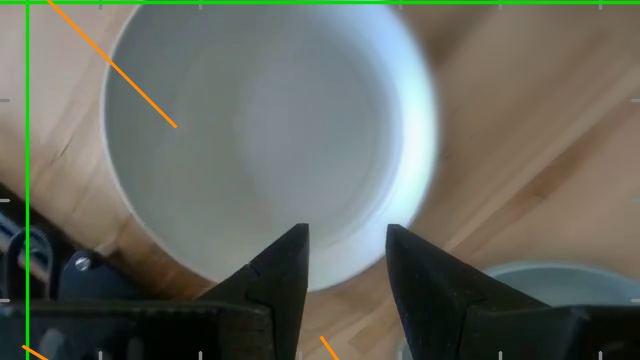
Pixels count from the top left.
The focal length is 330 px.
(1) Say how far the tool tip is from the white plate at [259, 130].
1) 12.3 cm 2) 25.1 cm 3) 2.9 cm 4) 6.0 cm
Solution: 1
